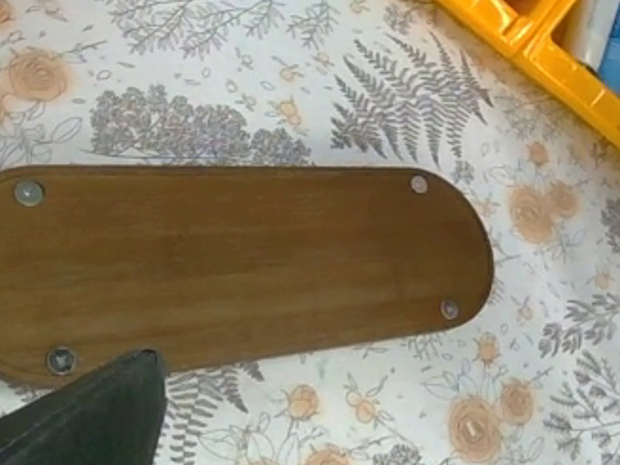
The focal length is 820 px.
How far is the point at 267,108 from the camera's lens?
19.19 inches

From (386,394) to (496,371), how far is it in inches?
3.44

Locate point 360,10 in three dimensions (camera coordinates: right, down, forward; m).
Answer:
(0.036, -0.151, 0.557)

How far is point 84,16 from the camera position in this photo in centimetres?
44.9

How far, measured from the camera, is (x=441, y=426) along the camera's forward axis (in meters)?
0.467

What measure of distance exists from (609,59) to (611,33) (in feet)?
0.075

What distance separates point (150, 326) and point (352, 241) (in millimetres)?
126

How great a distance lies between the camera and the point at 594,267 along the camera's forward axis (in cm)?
58.3

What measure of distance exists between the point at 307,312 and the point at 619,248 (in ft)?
1.007

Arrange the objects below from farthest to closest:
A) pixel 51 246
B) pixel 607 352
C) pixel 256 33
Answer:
pixel 607 352 → pixel 256 33 → pixel 51 246

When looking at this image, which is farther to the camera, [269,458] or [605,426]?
[605,426]

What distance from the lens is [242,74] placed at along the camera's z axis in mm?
487

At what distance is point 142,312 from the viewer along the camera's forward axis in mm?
377

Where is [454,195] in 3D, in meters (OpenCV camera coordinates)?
(0.091, -0.023, 0.499)

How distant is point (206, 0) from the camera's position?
49.4 centimetres

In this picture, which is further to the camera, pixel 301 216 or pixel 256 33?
pixel 256 33

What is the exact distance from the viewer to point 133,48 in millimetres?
457

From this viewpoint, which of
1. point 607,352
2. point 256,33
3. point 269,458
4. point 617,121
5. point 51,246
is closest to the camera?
point 51,246

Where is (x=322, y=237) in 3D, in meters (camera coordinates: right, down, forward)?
(0.008, 0.003, 0.440)

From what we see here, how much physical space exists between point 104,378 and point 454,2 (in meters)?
0.486

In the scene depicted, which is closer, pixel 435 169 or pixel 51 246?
pixel 51 246

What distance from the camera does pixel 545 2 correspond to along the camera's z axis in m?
0.563

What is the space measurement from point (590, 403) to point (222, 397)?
0.267m
